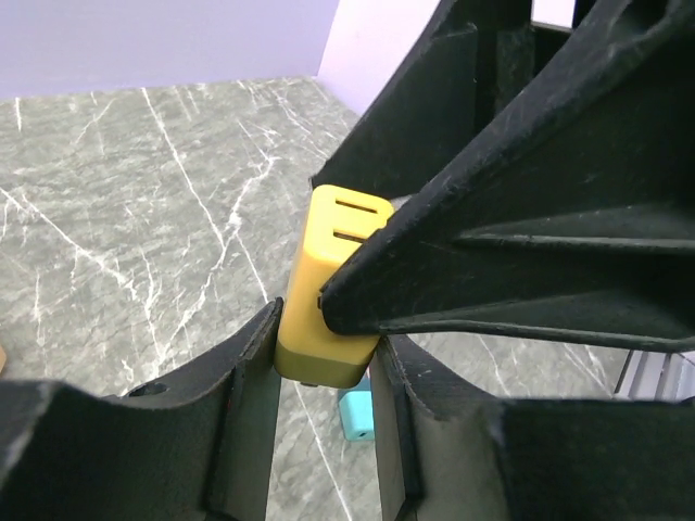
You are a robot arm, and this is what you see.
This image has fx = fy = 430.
nearer item, the point at column 80, row 170 vs the point at column 492, row 227 ... point at column 492, row 227
the point at column 561, row 81/the point at column 272, row 149 farther from lens ... point at column 272, row 149
the point at column 387, row 32 depth (centimetres) ... 70.6
